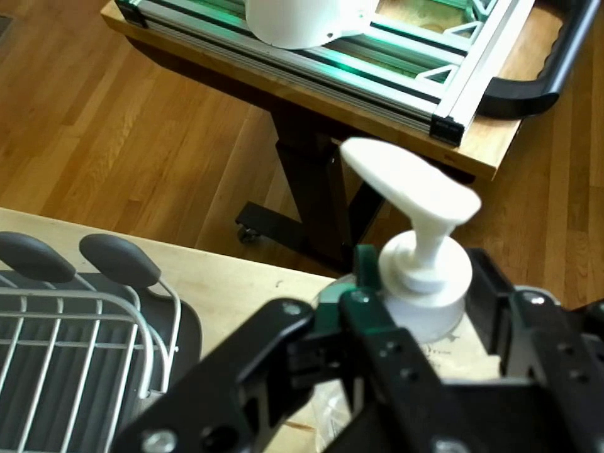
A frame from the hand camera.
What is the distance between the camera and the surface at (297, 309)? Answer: It's about 12.0 centimetres away.
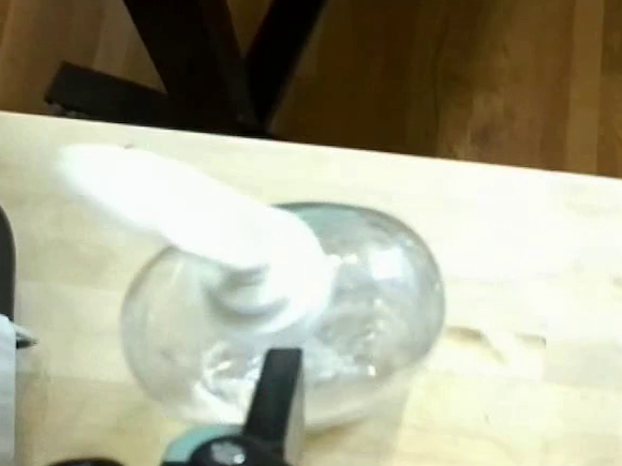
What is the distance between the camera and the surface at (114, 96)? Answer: It's about 132.3 centimetres away.
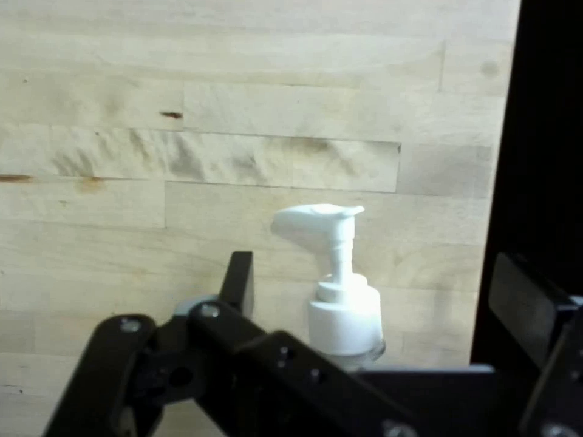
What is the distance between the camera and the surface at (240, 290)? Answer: It's about 12.8 centimetres away.
